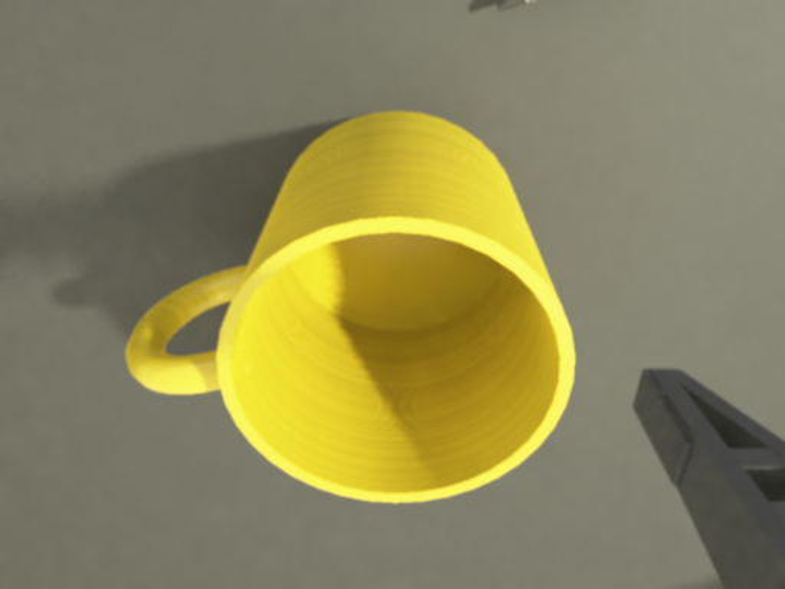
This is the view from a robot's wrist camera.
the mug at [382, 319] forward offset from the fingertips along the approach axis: 5.0 in
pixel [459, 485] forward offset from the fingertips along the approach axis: 2.0 in
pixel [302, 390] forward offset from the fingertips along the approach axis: 3.1 in
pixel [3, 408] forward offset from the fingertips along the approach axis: 5.3 in
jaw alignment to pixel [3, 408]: Left by 5.8 in and down by 4.6 in
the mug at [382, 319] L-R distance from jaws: Right by 0.3 in
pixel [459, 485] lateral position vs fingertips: Right by 1.1 in
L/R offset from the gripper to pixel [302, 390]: Left by 0.6 in
